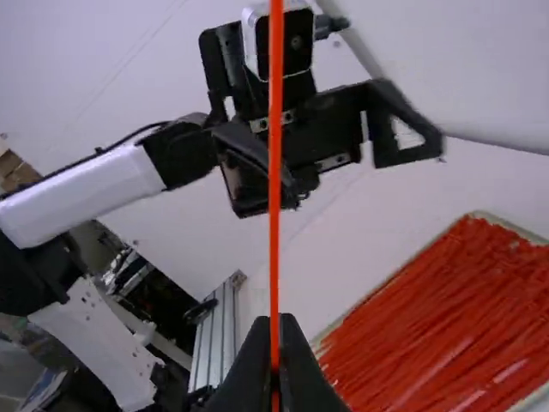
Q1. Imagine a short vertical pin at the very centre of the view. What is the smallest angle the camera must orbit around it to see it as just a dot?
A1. approx. 71°

